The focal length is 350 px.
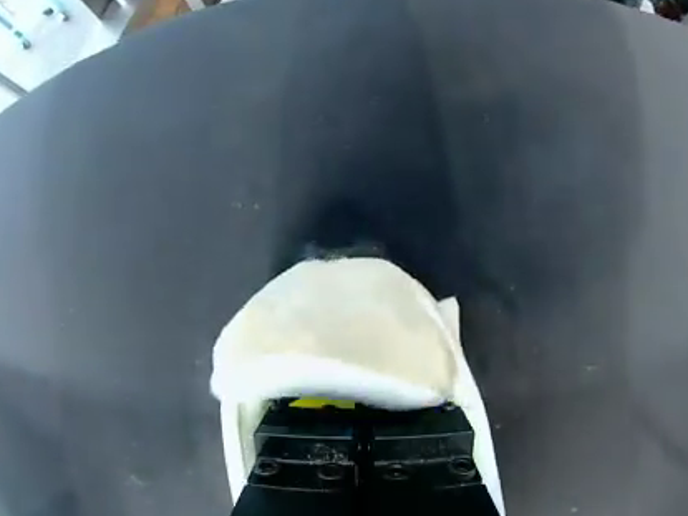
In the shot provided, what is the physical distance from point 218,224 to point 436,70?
0.526 ft

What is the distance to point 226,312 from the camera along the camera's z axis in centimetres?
18.4

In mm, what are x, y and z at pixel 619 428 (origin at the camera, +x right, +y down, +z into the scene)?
(163, 108, 145)

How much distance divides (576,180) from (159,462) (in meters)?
0.312

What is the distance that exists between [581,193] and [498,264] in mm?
70

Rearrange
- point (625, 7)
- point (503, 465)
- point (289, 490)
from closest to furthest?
point (289, 490), point (503, 465), point (625, 7)

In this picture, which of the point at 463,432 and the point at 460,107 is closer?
the point at 463,432

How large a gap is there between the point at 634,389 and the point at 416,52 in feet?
0.827

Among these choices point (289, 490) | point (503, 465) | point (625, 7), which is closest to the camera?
point (289, 490)

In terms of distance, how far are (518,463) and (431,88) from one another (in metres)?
0.223

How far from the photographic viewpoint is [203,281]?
189 millimetres

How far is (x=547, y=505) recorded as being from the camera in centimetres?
14.5

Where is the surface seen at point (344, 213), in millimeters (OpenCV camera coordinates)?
(0, -23, 183)

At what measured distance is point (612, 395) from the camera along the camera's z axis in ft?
0.488

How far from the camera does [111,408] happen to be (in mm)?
188

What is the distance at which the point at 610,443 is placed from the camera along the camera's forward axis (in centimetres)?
14.4

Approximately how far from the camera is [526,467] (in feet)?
0.497

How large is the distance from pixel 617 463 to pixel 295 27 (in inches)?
14.29

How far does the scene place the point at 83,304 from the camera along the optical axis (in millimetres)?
200

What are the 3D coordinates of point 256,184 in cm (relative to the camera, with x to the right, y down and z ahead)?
(-5.0, -4.1, 19.2)

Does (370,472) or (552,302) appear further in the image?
(552,302)

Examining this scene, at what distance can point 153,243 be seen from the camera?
0.646 ft
